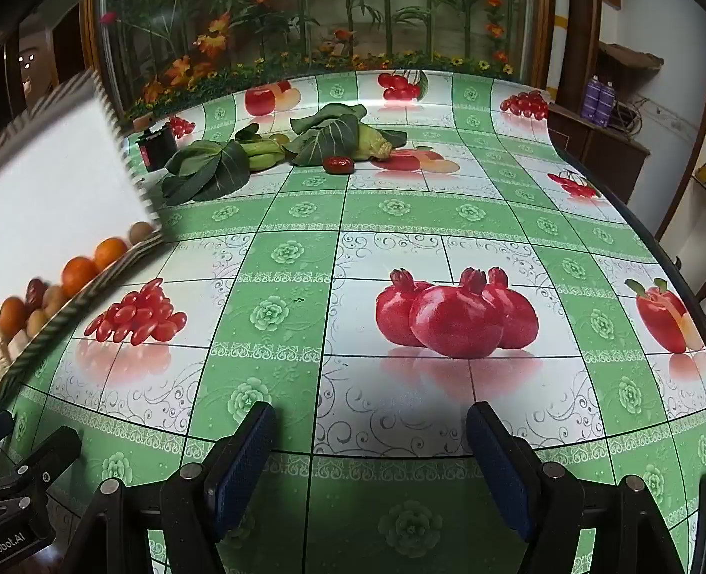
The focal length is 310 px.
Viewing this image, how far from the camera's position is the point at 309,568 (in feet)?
0.24

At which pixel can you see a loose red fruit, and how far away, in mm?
[338,165], 265 mm

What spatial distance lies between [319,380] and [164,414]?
0.259 feet

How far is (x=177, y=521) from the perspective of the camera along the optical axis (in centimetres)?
4.6

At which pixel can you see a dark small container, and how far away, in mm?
[157, 147], 349 mm

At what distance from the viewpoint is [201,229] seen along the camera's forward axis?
22.3 cm

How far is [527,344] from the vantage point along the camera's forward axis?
5.35 inches

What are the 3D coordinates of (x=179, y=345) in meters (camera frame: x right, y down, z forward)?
(-0.093, 0.029, 0.144)

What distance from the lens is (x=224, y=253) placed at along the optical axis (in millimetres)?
196

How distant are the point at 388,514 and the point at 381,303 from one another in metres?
0.10

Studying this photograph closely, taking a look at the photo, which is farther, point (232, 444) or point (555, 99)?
point (555, 99)

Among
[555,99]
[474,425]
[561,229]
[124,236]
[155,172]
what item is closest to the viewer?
[474,425]

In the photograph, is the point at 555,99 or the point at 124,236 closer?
the point at 124,236

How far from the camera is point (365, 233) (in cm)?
20.2

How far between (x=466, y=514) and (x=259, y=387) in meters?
0.10

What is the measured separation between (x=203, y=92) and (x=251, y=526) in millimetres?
1347

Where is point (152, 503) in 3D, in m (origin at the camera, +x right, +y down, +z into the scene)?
(-0.056, 0.056, 0.055)

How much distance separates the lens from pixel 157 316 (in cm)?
16.0

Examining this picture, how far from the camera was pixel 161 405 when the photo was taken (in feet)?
0.39
